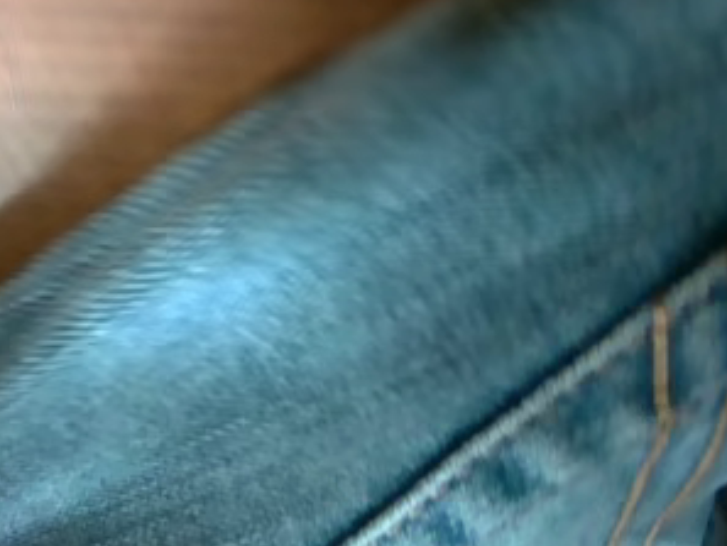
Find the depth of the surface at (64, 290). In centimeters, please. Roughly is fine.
Depth: 8 cm.
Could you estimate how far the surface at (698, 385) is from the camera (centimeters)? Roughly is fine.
Its depth is about 11 cm.
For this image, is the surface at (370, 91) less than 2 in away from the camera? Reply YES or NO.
NO
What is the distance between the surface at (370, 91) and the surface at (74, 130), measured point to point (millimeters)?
They're about 26 mm apart.
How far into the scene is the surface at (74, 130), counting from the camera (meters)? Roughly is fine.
Maybe 0.07 m.
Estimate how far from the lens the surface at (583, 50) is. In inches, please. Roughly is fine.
Close to 3 in.
